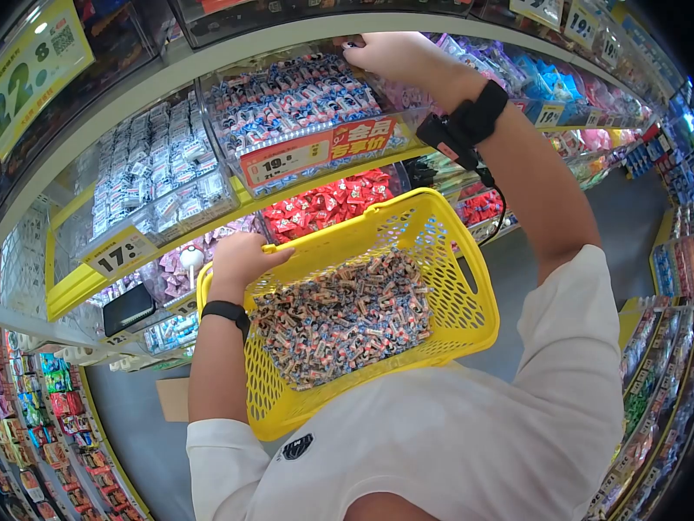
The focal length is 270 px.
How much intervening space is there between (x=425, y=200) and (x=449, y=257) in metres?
0.122

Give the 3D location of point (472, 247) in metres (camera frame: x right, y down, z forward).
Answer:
(0.223, -0.024, 0.438)

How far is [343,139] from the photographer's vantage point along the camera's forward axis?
0.276 m

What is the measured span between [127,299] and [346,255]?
66.9 centimetres

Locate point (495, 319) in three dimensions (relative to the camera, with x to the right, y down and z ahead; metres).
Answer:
(0.258, 0.098, 0.400)

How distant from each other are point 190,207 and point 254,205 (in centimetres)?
8.7

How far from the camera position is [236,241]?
0.385 metres

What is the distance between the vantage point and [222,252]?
38.2cm

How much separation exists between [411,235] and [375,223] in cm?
16.0

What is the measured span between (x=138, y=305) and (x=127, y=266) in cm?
51.7

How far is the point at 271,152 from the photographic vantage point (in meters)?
0.242

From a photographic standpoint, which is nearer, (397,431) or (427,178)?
(397,431)

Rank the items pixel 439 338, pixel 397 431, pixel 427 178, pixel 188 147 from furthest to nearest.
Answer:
pixel 439 338 → pixel 427 178 → pixel 188 147 → pixel 397 431

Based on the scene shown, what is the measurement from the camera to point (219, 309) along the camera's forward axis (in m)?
0.337

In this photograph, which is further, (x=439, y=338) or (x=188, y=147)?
(x=439, y=338)

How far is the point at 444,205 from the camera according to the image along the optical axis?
1.493 ft

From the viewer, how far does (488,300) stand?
1.377 ft

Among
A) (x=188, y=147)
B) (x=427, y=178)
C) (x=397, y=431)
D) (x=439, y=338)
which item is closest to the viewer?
(x=397, y=431)

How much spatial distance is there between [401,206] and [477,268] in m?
0.178

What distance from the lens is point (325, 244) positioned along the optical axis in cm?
46.9

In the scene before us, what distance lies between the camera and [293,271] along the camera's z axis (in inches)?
20.34

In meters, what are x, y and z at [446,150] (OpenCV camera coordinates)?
(0.104, -0.114, 0.246)

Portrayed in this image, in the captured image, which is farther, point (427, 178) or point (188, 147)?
point (427, 178)
